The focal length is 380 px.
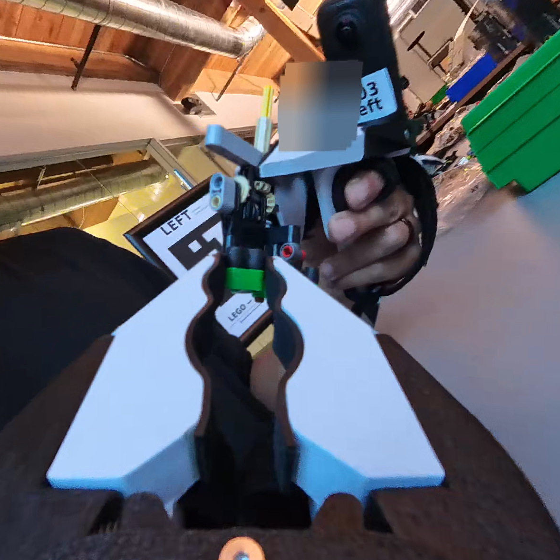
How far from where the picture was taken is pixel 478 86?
8.260ft

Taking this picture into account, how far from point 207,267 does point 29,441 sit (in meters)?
0.069

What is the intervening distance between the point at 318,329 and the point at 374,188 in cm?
14.3

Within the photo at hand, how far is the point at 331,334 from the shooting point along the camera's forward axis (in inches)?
3.75

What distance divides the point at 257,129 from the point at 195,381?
5.16 inches

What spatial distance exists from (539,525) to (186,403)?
0.199 feet

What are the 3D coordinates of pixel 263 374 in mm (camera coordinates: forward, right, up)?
(449, -22, -113)

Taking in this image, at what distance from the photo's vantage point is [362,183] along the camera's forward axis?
21.4 cm

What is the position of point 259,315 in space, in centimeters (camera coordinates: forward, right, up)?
(74.7, -4.4, -7.2)

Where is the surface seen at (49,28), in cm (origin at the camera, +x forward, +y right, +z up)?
(297.6, -183.6, 197.7)

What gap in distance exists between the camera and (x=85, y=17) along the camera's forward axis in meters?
2.187

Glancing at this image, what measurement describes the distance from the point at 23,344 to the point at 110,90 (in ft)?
12.656

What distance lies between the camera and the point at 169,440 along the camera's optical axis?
66 millimetres

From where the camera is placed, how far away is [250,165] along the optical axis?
0.536 feet

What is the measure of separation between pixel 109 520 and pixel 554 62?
0.527 metres

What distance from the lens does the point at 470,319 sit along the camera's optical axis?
0.345 metres

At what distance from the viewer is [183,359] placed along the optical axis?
85mm

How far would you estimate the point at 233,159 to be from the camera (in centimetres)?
15.7
